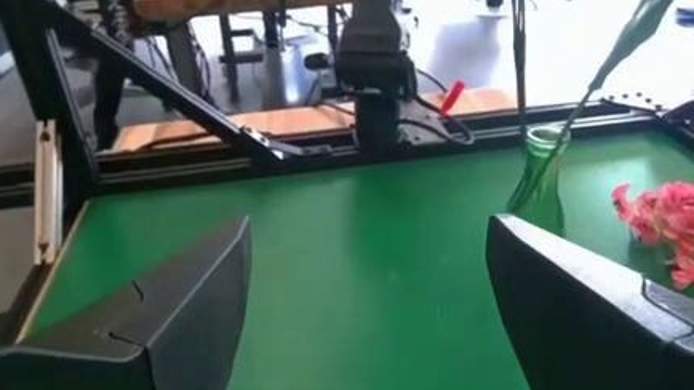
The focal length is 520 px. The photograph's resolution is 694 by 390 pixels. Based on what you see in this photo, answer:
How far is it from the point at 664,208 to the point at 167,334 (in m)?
0.521

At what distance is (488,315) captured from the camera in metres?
0.438

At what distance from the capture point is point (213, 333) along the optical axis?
0.262 ft

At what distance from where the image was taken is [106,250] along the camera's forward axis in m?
0.526

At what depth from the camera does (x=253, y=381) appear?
39.4cm

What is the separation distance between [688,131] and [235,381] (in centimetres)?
59.2

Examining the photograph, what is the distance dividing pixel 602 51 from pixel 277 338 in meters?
3.254

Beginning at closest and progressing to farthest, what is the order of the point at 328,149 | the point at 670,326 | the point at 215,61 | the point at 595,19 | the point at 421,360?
1. the point at 670,326
2. the point at 421,360
3. the point at 328,149
4. the point at 215,61
5. the point at 595,19

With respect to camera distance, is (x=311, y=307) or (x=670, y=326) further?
(x=311, y=307)

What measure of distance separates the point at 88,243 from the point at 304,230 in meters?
0.224

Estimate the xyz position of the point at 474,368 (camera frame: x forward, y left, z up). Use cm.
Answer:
(39.7, -9.4, -12.7)

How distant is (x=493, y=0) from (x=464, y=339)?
3.916m

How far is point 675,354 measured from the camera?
6.1 cm

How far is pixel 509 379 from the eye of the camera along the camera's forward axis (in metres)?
0.387

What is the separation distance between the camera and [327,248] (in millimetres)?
514

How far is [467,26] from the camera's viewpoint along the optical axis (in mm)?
3678

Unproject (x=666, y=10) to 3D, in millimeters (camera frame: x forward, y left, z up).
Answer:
(313, -196, 113)

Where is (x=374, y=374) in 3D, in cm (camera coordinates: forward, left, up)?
(39.4, -2.0, -13.1)

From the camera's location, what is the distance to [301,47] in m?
2.872

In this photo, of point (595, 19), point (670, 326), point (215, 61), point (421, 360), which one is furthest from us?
point (595, 19)

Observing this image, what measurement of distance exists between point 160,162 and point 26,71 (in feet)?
0.610

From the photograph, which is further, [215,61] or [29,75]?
[215,61]

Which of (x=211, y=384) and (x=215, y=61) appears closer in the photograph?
(x=211, y=384)
